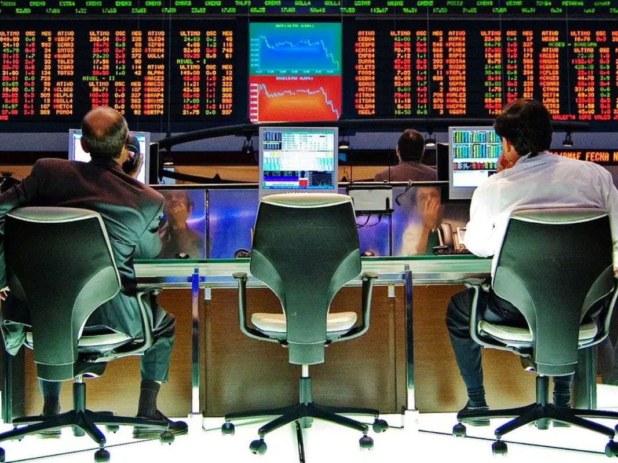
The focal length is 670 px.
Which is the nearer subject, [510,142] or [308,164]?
[510,142]

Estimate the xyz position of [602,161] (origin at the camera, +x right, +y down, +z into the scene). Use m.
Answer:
(2.43, -0.58, 5.59)

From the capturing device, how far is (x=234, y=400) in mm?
3270

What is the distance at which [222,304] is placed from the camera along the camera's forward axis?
330 cm

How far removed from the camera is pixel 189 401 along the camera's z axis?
3.28 meters

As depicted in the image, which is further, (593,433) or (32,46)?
(32,46)

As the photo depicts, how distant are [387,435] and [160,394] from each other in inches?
45.0

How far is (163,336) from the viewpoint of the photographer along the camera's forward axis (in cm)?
271

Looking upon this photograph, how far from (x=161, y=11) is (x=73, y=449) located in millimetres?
4086

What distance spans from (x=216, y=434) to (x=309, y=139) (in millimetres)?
1708

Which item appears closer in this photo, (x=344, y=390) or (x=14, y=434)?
(x=14, y=434)

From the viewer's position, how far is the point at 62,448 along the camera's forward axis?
2698 millimetres

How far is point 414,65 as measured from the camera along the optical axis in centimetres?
575

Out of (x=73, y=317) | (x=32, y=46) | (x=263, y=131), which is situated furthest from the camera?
(x=32, y=46)

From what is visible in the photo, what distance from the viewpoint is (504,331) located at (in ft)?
8.19

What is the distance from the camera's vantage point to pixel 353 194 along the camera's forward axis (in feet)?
12.7

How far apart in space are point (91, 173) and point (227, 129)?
2.59 meters

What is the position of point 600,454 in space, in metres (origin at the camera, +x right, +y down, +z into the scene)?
(1.11, 0.85, 2.57)

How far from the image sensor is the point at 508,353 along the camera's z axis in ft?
11.1

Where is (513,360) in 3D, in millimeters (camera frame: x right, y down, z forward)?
(1022, 644, 3369)

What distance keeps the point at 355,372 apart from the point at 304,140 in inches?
52.5

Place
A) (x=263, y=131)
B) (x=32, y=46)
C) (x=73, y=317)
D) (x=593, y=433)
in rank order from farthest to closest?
(x=32, y=46) → (x=263, y=131) → (x=593, y=433) → (x=73, y=317)

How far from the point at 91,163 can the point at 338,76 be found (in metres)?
3.56
